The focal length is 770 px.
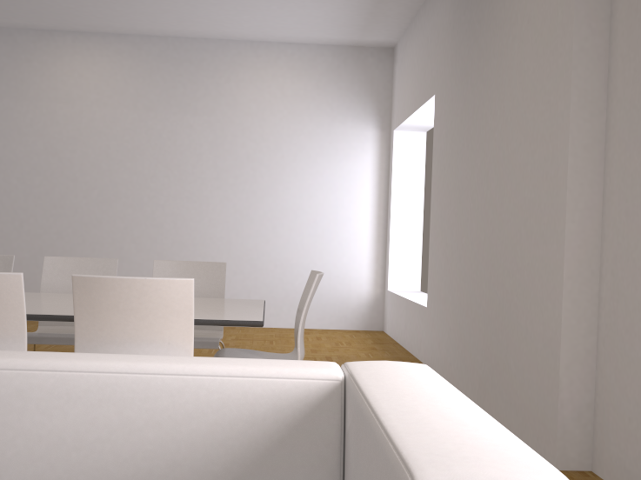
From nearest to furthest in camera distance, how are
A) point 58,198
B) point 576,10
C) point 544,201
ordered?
point 576,10, point 544,201, point 58,198

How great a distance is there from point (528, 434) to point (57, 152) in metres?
6.98

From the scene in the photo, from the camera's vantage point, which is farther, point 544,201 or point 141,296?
point 544,201

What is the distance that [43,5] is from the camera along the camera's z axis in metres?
8.28

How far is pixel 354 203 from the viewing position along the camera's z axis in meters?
9.53

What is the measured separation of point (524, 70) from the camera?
453 centimetres

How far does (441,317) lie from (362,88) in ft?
13.3

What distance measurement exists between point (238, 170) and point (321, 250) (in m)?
1.41

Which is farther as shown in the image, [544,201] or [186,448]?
[544,201]

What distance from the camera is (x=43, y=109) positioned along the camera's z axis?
9.28 metres

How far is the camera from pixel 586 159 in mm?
3804

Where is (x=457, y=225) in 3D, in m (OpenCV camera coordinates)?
(1.06, -0.11, 5.97)

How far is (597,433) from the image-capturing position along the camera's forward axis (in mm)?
3755

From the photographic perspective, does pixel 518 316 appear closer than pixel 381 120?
Yes

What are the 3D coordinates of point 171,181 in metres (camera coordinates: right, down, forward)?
(-1.81, -0.71, 9.38)

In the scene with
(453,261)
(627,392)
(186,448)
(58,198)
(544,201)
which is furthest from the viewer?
(58,198)

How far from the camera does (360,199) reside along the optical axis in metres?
9.53

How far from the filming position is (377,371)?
1.43 m

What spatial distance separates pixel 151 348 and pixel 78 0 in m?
6.06

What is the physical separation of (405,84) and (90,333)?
621cm

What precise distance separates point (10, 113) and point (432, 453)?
9376mm

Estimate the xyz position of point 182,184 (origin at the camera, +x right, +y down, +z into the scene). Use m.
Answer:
(-1.68, -0.67, 9.39)

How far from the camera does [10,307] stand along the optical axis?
301 cm
